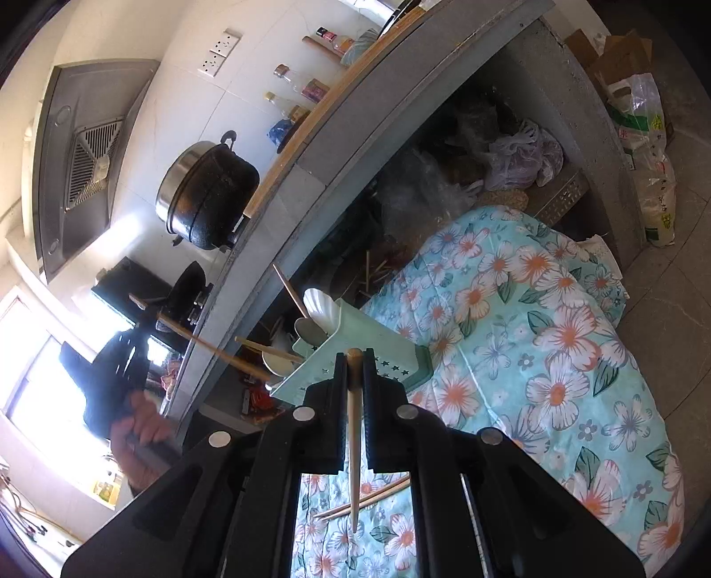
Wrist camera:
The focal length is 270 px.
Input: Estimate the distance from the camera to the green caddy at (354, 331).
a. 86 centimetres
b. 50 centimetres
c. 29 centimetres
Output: c
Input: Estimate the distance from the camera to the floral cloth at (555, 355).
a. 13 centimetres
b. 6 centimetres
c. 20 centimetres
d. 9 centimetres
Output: c
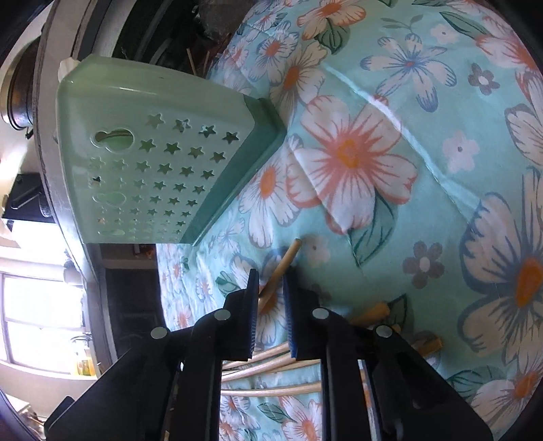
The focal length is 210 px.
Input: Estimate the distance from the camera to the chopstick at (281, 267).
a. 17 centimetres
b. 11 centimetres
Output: b
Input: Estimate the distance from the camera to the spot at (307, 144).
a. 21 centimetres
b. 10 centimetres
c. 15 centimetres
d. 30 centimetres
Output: b
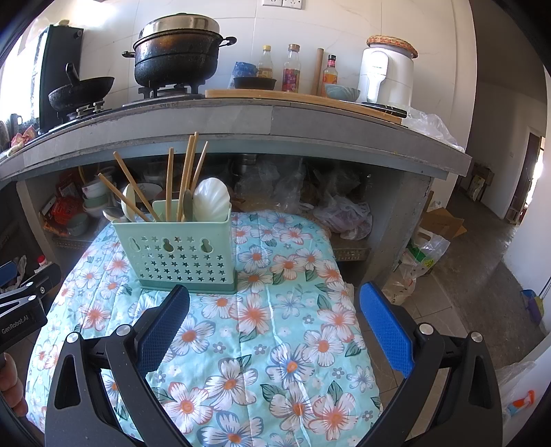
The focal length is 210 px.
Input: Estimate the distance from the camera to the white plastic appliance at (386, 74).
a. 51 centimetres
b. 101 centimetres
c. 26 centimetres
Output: a
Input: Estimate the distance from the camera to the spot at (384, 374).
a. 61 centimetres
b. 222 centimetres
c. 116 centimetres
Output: a
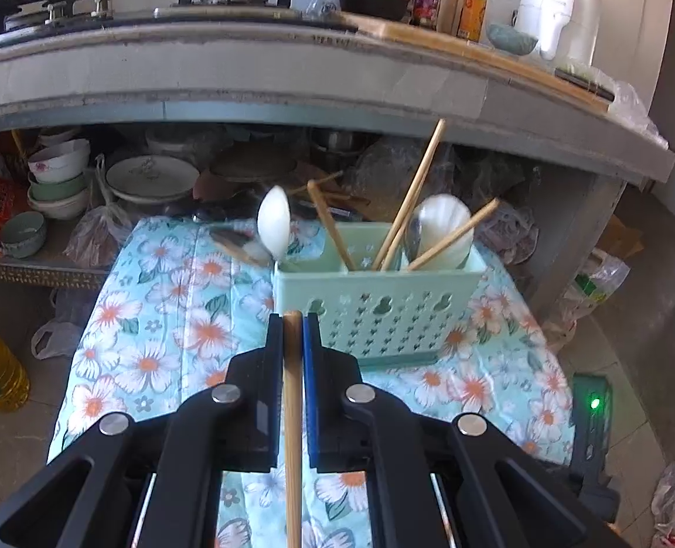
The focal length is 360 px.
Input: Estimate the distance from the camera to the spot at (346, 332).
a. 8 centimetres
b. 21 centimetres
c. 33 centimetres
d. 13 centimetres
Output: c
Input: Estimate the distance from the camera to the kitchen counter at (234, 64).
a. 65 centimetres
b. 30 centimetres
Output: b
